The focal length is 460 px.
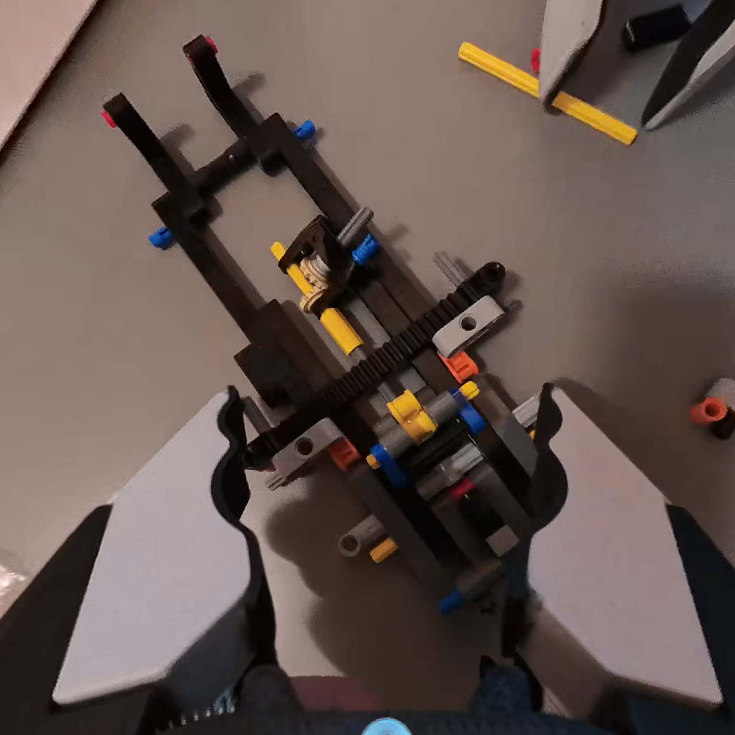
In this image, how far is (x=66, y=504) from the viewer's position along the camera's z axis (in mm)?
159

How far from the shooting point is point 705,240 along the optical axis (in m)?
0.165

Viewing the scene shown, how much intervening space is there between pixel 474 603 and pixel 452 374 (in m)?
0.077

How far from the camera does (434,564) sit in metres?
0.134

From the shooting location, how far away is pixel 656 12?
180mm

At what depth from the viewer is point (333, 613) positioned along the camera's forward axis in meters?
0.143

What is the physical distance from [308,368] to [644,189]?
13.7 centimetres

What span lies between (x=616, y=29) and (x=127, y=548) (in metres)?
0.233

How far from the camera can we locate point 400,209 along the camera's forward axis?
17.7cm

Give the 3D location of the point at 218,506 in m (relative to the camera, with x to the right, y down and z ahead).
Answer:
(-0.028, 0.028, 0.086)

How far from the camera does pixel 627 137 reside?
17.3cm

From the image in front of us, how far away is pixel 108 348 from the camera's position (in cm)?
17.3

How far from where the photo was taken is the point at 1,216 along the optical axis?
18.8 centimetres

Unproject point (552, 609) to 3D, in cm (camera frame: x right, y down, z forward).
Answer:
(2.8, 3.6, 6.1)

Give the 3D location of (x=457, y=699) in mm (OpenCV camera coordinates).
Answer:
(30, 110, 133)
